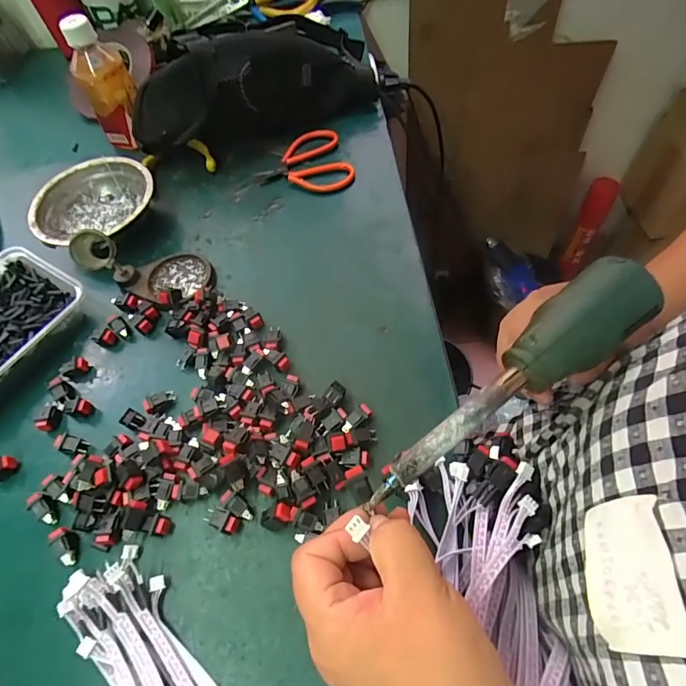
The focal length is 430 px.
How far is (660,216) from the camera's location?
90.6 centimetres

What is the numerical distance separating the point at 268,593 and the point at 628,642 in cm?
20.4

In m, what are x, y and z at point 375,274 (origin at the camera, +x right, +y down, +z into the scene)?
(0.031, -0.066, 0.416)

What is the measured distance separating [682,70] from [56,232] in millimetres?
1027

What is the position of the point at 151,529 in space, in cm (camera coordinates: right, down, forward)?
(-13.4, 13.0, 30.3)

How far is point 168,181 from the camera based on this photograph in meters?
0.505

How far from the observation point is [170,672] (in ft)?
0.863

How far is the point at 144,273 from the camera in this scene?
0.431 meters

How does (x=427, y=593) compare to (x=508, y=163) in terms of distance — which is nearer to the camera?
(x=427, y=593)

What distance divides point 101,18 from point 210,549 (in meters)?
0.706

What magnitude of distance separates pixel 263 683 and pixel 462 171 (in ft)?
2.901

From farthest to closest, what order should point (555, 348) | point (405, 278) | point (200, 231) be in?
point (200, 231)
point (405, 278)
point (555, 348)

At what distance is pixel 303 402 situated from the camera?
34.1cm

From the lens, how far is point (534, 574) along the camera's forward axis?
0.276 meters

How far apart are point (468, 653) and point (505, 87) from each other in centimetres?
83.5

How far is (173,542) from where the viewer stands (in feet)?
1.019

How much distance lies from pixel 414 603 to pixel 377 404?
0.179 m

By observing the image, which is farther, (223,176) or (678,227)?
(678,227)

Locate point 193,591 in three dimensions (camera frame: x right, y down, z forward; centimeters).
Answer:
(-9.9, 16.6, 29.0)

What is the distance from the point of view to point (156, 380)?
37.7cm

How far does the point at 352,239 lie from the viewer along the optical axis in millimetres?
442

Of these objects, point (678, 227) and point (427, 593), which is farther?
point (678, 227)

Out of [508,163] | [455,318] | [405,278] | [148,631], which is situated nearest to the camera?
[148,631]
